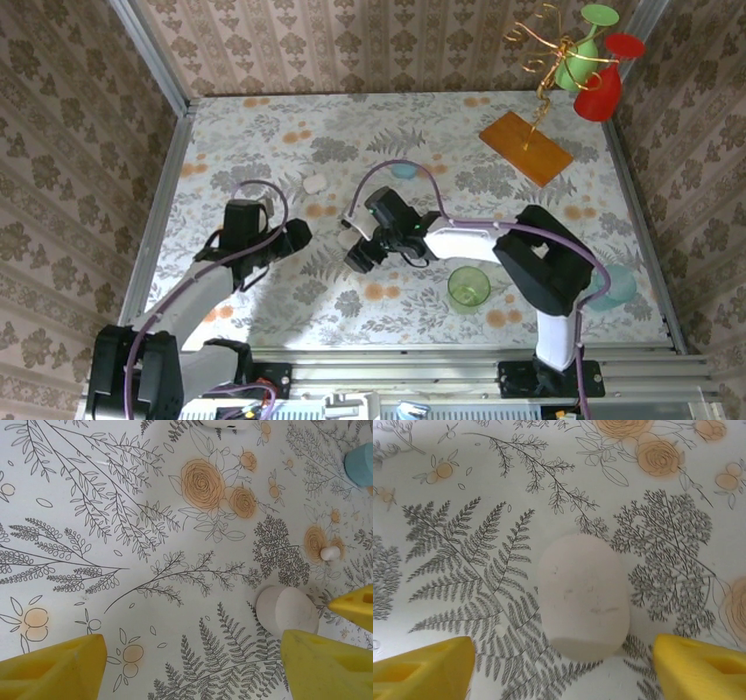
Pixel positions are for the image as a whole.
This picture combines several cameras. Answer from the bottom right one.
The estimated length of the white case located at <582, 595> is 70 millimeters.
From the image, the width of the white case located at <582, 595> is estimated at 50 millimeters.
